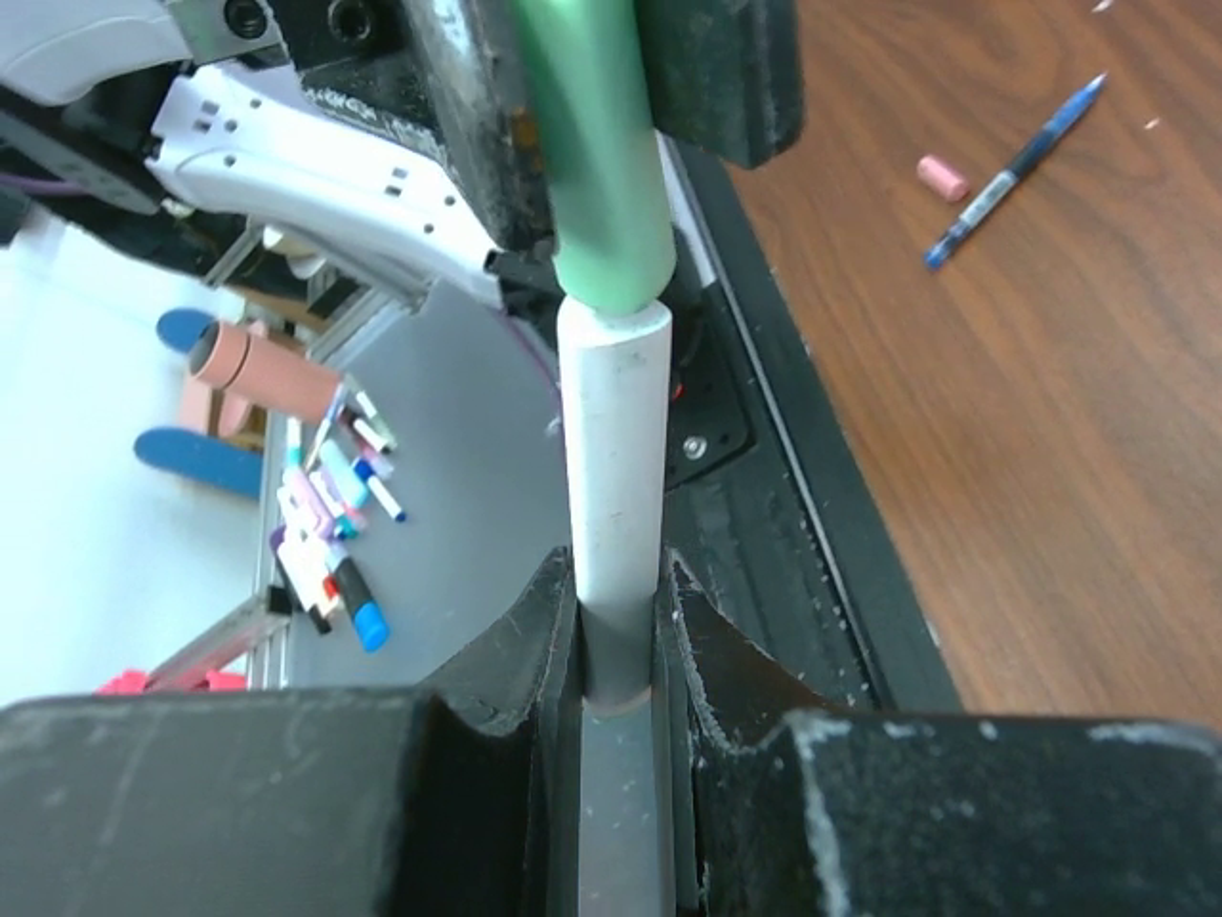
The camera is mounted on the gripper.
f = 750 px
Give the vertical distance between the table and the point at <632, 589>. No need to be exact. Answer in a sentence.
Measured up from the table, the point at <632, 589> is at 269 mm.
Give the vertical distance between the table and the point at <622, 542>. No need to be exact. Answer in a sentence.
Relative to the table, the height of the point at <622, 542> is 277 mm.
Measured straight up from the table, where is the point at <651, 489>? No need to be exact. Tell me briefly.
The point at <651, 489> is 280 mm above the table.
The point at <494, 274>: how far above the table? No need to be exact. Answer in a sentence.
Relative to the table, the height of the point at <494, 274> is 158 mm.
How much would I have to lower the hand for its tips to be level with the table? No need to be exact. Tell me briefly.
The fingertips are 245 mm off the table.
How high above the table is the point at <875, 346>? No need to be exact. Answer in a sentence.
Relative to the table, the height of the point at <875, 346> is 0 mm.
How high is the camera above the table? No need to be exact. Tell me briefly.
The lens's height over the table is 357 mm.
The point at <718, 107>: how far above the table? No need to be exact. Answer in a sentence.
Relative to the table, the height of the point at <718, 107> is 320 mm.
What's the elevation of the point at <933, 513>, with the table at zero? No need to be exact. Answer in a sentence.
Measured up from the table, the point at <933, 513> is at 0 mm.
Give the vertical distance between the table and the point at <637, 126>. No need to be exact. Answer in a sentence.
Relative to the table, the height of the point at <637, 126> is 318 mm.
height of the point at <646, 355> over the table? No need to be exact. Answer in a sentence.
Relative to the table, the height of the point at <646, 355> is 297 mm.
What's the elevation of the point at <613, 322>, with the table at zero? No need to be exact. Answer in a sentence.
Measured up from the table, the point at <613, 322> is at 302 mm.
